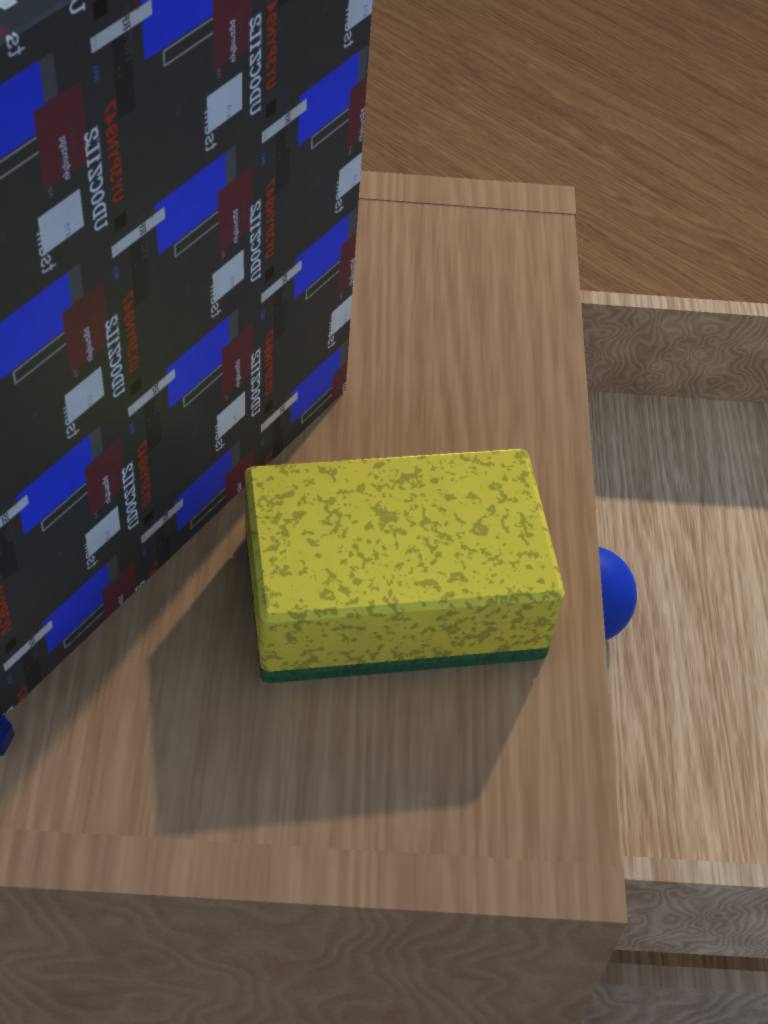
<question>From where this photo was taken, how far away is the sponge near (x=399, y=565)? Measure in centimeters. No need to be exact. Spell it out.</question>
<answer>forty-six centimetres</answer>
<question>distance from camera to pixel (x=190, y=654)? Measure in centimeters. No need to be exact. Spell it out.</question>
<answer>forty-eight centimetres</answer>
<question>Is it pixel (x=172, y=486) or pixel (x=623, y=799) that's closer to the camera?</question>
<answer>pixel (x=172, y=486)</answer>
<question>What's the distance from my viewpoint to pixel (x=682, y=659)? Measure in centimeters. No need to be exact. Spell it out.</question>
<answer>fifty-nine centimetres</answer>
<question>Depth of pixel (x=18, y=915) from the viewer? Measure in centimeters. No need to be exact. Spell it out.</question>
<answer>forty-four centimetres</answer>
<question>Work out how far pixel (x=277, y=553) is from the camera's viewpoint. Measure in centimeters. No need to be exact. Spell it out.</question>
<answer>forty-six centimetres</answer>
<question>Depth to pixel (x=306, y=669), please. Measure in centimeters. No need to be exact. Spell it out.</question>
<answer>forty-seven centimetres</answer>
